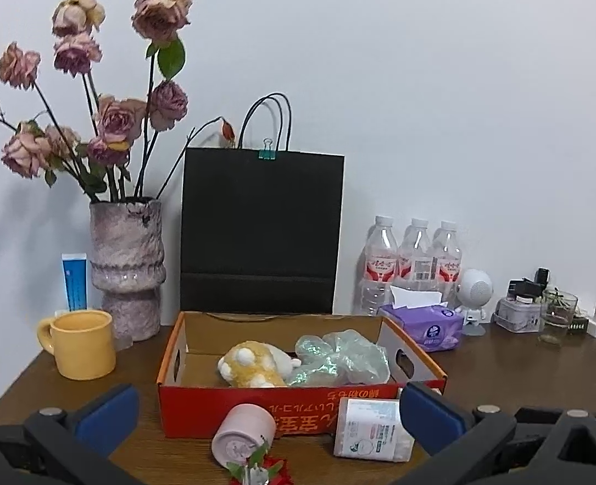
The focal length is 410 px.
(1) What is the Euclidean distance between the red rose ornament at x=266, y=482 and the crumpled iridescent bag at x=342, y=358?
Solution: 0.217 m.
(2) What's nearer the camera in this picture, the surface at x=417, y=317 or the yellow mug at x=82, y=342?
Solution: The yellow mug at x=82, y=342.
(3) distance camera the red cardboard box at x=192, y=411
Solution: 0.401 m.
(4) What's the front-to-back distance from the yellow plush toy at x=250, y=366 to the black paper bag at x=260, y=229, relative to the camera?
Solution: 0.194 m.
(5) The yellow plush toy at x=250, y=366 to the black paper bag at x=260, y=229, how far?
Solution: 0.254 m.
